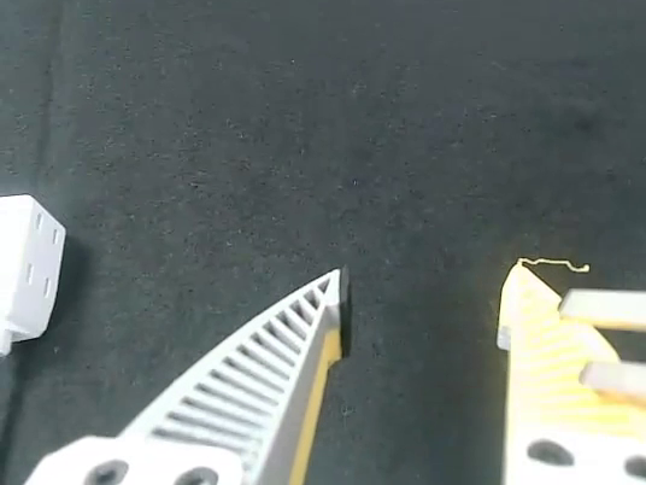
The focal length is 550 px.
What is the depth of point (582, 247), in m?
0.228
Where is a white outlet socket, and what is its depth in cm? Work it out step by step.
Pixel: (25, 268)
Opposite edges: (33, 198), (33, 338)
Span in the image = 338 - 198 = 140 px
Real span: about 5.3 cm
Depth = focal length * real span / span in the image = 550 * 5.3 / 140 = 20.8 cm
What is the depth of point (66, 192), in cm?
25.0
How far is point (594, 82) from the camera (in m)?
0.283
